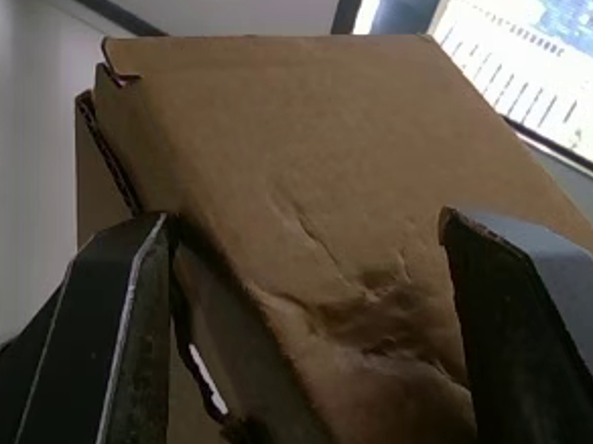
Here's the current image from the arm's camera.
Q: Checking: how far is the surface at (470, 333) from my camera right now?
A: Close to 9.2 centimeters.
Q: Which would the camera see as farther away: the surface at (96, 361) or the surface at (340, 282)?
A: Farther: the surface at (340, 282)
Q: How distant is the surface at (457, 386) from the surface at (348, 144)?
A: They're about 4.3 centimeters apart.
Q: Need depth of the surface at (457, 386) from the camera.
A: Around 9.7 centimeters.
